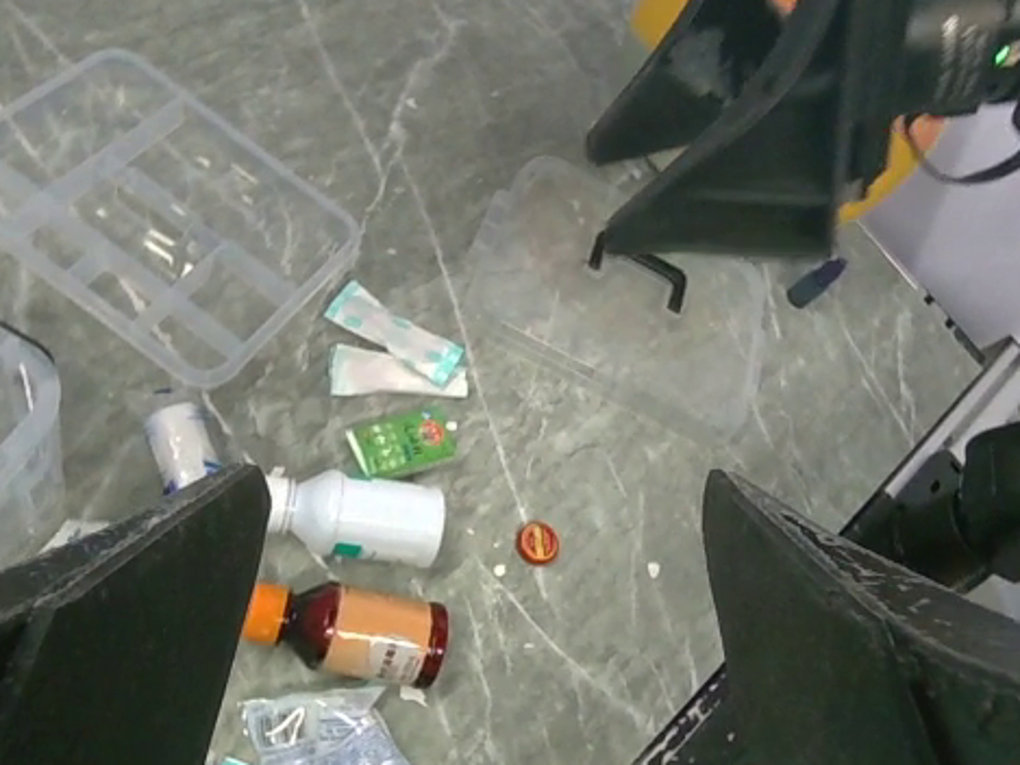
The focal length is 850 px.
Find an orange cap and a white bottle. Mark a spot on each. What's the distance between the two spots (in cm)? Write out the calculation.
Orange cap: pixel (264, 626), depth ≈ 41.3 cm
White bottle: pixel (340, 516), depth ≈ 44.2 cm
Difference across the image ≈ 5.9 cm
Depth difference = 44.2 - 41.3 = 2.9 cm
Distance = sqrt(difference across the image^2 + depth difference^2) = sqrt(5.9^2 + 2.9^2) = 6.6 cm
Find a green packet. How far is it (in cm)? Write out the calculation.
Location: (409, 442)
Opposite edges: (355, 456), (452, 432)
Size in the image = sqrt((452 - 355)^2 + (456 - 432)^2) = 100 px
True size ≈ 6.0 cm
Distance = focal length * true size / size in the image = 850 * 6.0 / 100 = 51.0 cm
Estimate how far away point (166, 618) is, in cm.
11.3
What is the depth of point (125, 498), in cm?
44.5
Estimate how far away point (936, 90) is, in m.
0.287
